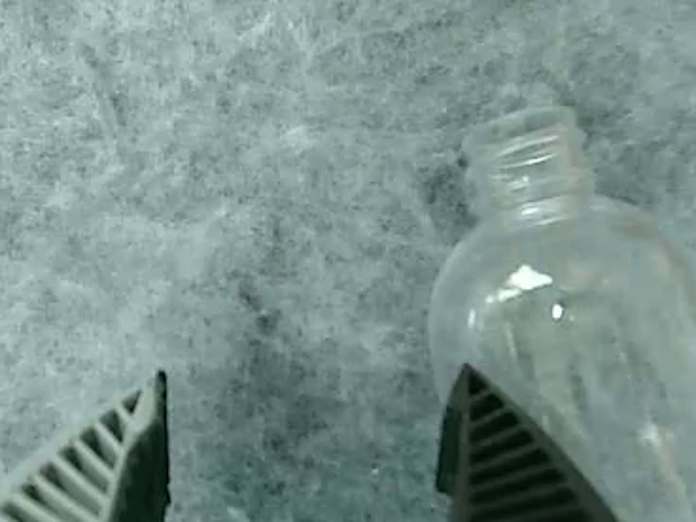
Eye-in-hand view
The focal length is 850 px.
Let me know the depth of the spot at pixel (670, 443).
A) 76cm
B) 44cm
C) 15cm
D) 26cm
C)
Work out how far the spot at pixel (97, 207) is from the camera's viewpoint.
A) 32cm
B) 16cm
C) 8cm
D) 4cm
B)
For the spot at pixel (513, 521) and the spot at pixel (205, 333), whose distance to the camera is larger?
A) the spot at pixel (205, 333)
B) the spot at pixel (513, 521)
A)
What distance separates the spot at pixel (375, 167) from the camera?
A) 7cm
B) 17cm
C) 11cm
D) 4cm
B)
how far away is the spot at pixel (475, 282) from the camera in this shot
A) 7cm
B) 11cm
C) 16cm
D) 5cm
C)
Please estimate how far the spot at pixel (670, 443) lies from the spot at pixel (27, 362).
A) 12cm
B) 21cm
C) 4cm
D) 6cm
A)
